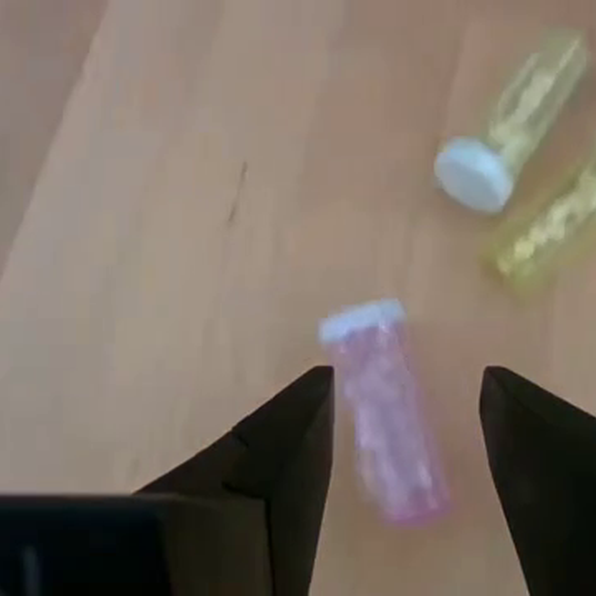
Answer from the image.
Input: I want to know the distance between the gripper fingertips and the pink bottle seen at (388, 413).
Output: 0.056 m
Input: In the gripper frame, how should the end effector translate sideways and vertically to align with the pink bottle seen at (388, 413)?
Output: left by 0.002 m, down by 0.032 m
